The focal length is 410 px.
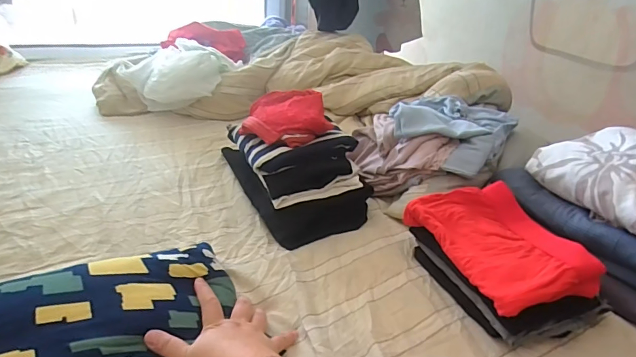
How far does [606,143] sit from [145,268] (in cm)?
67.5

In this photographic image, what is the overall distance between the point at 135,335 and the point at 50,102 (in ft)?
3.300

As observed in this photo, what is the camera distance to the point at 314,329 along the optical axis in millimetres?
513

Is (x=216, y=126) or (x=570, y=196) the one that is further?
(x=216, y=126)

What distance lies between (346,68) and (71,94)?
847 mm

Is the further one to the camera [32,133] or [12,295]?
[32,133]

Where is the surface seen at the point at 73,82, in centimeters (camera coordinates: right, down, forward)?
(-79.9, -31.6, 135.0)

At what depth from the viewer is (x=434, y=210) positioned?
0.606 m

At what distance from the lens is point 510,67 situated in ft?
2.856

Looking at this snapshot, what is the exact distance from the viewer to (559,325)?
490 mm

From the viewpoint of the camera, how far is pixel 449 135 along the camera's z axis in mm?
711

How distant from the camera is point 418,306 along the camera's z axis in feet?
1.775

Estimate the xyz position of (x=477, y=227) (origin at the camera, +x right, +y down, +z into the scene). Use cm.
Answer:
(22.5, 7.0, 58.2)

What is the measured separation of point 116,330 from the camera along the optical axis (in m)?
0.429

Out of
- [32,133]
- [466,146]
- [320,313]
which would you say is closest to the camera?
[320,313]

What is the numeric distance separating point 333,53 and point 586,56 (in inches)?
22.13

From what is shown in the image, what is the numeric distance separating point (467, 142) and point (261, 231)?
381 millimetres

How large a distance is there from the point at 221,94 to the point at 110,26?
151.3cm

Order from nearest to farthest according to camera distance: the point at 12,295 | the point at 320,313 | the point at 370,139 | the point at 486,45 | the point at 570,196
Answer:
the point at 12,295 → the point at 320,313 → the point at 570,196 → the point at 370,139 → the point at 486,45

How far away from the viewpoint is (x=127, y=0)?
2.039 meters

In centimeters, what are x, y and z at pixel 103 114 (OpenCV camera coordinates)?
(-57.8, -17.2, 111.0)

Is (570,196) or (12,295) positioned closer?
(12,295)

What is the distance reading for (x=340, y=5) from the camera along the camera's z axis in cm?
121.1
